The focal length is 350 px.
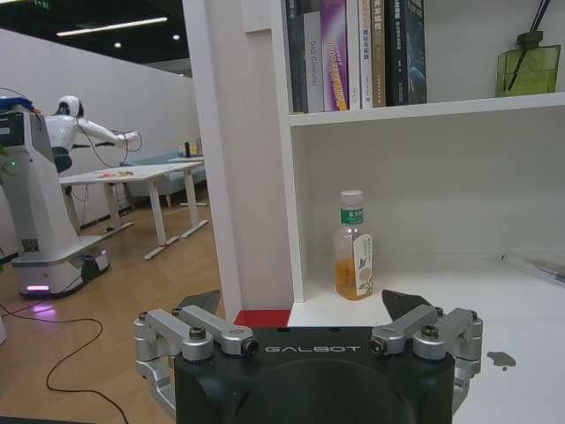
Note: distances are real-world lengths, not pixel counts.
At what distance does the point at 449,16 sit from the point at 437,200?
375mm

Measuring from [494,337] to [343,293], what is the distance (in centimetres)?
24.8

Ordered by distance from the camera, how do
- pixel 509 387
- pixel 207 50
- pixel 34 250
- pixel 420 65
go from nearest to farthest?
pixel 509 387
pixel 420 65
pixel 207 50
pixel 34 250

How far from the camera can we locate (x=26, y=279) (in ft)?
7.89

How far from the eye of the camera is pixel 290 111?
0.57 meters

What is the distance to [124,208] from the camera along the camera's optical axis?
16.129 ft

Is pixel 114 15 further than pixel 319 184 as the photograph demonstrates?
Yes

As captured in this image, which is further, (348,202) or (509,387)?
(348,202)

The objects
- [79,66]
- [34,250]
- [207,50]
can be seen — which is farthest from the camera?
[79,66]

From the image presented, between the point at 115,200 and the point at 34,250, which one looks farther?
the point at 115,200

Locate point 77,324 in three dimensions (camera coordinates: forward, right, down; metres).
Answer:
(2.060, -1.247, 0.655)

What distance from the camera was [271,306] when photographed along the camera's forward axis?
93.0 cm

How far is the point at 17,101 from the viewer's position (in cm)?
221.2

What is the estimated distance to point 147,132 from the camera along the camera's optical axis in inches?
211.85

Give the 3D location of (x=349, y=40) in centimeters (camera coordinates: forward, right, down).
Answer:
(56.9, 10.6, -29.0)

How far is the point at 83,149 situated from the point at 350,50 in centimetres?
432.9

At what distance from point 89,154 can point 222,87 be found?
403.6cm

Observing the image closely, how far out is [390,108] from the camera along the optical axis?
1.739ft

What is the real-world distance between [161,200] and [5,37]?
8.362ft

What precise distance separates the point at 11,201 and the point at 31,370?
3.937 feet

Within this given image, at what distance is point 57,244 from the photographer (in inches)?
94.17

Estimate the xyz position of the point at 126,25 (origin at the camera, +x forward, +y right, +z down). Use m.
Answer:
(5.380, -2.479, -2.989)

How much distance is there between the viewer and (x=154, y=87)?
560.8 cm
